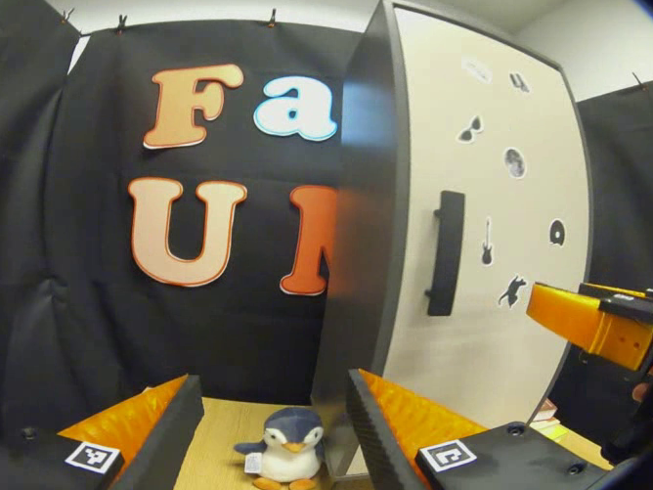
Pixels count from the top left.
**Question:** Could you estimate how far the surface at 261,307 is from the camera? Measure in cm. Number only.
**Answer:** 80.2

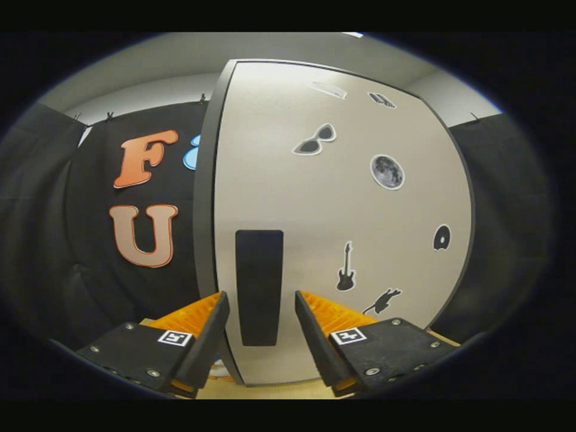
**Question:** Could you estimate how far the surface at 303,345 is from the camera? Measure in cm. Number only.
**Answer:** 17.1

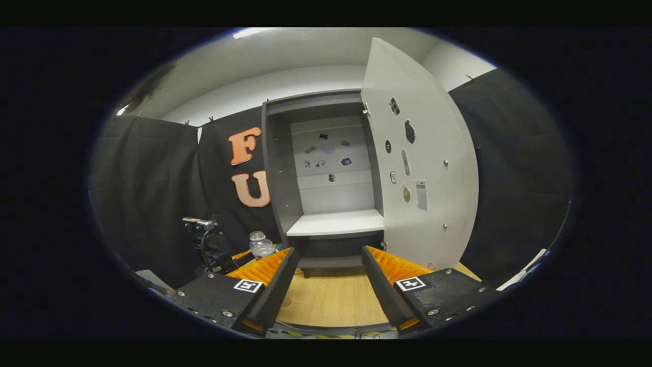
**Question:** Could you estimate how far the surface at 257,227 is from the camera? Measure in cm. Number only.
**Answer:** 116.2

